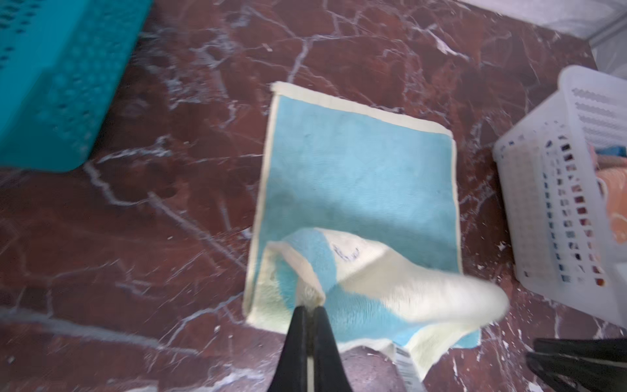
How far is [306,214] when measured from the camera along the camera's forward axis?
0.756 ft

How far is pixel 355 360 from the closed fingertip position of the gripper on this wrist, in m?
0.162

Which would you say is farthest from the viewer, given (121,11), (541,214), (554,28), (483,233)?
(554,28)

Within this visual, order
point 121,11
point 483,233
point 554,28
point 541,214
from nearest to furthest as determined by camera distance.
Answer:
point 121,11, point 541,214, point 483,233, point 554,28

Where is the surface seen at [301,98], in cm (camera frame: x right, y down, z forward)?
(-1.3, -10.4, 25.6)

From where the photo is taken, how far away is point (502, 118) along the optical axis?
13.93 inches

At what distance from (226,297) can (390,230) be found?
18.2 cm

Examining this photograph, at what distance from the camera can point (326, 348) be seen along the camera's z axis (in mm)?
71

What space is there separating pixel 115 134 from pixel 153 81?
0.198ft

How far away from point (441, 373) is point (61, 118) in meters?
0.385

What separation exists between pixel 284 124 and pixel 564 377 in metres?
0.314

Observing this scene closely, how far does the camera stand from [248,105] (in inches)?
9.41

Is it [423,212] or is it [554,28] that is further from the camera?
[554,28]

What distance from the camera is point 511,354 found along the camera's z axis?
26.6 centimetres

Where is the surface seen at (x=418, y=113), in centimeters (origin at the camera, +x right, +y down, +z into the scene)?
(14.7, -10.5, 30.5)

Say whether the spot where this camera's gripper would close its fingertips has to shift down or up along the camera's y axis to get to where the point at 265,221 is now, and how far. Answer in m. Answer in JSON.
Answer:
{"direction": "up", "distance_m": 0.027}

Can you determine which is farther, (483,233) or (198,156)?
(483,233)

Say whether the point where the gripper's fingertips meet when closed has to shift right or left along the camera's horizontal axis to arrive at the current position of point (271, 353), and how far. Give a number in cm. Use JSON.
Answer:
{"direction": "left", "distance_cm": 3.5}

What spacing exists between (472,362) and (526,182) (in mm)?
209

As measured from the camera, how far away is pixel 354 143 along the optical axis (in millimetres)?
265

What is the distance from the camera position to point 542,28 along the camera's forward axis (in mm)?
447

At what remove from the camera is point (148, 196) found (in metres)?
0.195

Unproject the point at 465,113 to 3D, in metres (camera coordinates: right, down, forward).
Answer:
(0.231, -0.115, 0.332)

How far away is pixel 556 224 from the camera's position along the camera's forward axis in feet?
0.771

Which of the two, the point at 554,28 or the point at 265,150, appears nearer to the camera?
the point at 265,150

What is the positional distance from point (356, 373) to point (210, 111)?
0.283 metres

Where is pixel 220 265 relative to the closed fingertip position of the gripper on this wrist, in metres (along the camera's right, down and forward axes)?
(-0.082, 0.008, 0.106)
